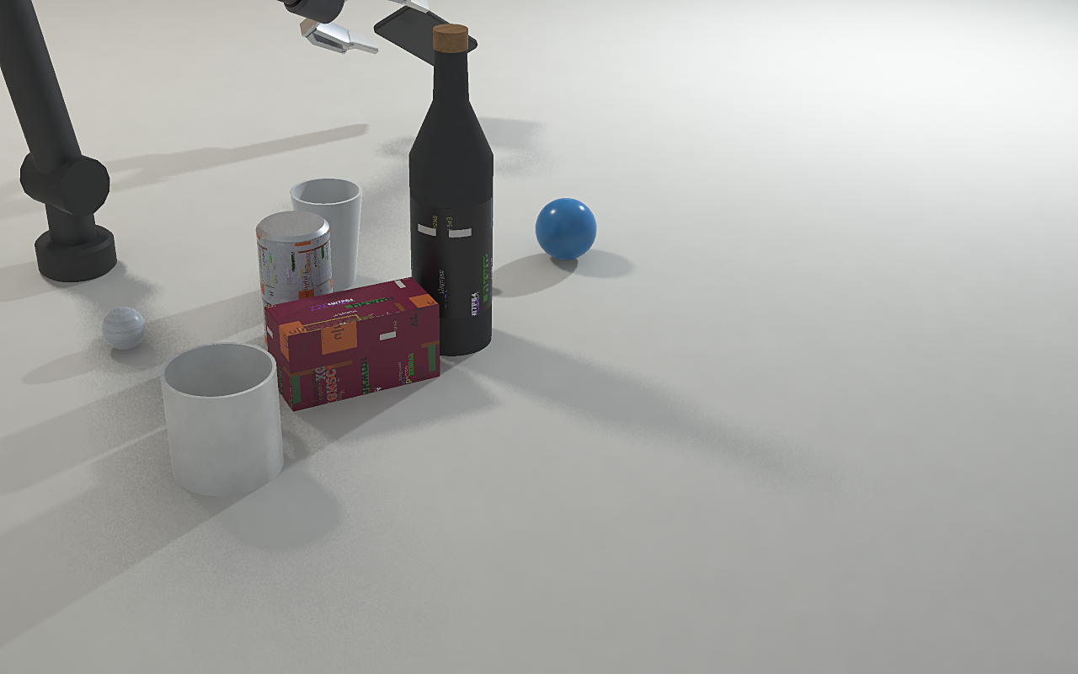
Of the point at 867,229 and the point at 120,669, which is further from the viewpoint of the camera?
the point at 867,229

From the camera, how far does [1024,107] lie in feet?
6.38

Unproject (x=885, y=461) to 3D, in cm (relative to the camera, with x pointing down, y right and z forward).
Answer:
(10.4, 29.0, 111.1)

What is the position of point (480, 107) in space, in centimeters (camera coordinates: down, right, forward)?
(-32.5, -8.3, 187.9)

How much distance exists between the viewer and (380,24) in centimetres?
168.0

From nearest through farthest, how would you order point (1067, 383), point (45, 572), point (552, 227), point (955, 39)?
point (45, 572) < point (1067, 383) < point (552, 227) < point (955, 39)

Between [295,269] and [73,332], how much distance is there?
24.5 centimetres

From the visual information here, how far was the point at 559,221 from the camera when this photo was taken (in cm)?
140.0

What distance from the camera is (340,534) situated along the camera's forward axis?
1004 mm

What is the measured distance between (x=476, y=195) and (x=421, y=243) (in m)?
0.07

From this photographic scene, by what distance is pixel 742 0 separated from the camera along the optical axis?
2448 millimetres

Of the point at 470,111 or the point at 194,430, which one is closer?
the point at 194,430

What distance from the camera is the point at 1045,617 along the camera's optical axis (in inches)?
37.05

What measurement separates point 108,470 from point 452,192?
37.2cm

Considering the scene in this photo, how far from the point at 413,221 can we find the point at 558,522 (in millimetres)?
333

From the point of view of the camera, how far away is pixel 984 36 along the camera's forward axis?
227.4 centimetres

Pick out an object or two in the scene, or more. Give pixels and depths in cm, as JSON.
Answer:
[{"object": "ball", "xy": [123, 328], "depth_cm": 121.9}, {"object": "box", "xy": [354, 342], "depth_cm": 115.3}]

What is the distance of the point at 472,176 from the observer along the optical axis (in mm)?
1168
